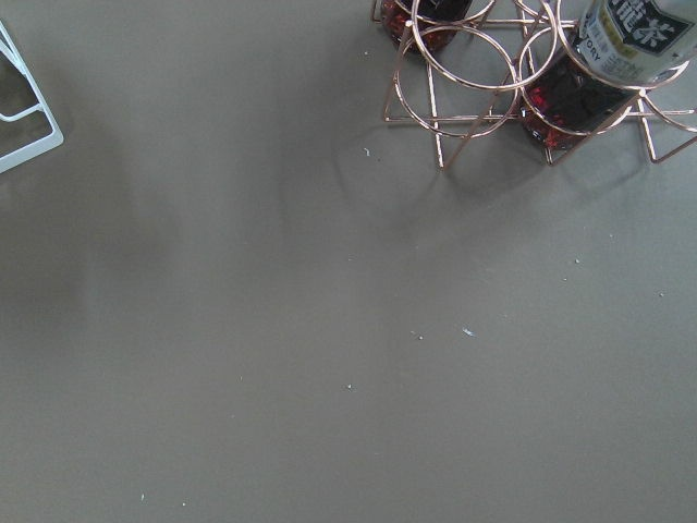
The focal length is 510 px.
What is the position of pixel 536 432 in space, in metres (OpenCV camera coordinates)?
(0.132, 0.118, 0.357)

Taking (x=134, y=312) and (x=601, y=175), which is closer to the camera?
(x=134, y=312)

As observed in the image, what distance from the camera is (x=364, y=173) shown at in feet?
1.276

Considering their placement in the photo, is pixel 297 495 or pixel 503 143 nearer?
pixel 297 495

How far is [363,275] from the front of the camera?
1.219 ft

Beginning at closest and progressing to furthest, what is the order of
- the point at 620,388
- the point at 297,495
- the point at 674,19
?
1. the point at 674,19
2. the point at 297,495
3. the point at 620,388

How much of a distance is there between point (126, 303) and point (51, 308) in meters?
0.050

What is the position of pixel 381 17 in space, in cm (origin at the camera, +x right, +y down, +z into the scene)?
(2.7, -20.1, 41.3)

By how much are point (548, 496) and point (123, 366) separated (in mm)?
304

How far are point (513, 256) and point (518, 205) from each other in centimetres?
4.2

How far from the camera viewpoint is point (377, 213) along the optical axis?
383mm

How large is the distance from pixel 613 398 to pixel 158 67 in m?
0.423

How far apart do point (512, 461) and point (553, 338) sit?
3.66 inches

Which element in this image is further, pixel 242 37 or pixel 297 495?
pixel 242 37

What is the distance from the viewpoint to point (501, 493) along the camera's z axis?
346mm

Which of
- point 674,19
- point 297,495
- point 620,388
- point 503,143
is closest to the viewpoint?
point 674,19

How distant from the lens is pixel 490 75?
0.416 metres

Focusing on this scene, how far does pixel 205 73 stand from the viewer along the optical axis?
0.395 meters

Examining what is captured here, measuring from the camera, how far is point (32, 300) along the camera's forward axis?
0.347 meters

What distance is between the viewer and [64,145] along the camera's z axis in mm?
373

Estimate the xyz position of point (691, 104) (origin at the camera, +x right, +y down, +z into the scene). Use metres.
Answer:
(0.290, -0.136, 0.427)

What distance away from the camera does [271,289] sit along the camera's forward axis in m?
0.363

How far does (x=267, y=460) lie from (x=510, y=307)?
0.203 metres
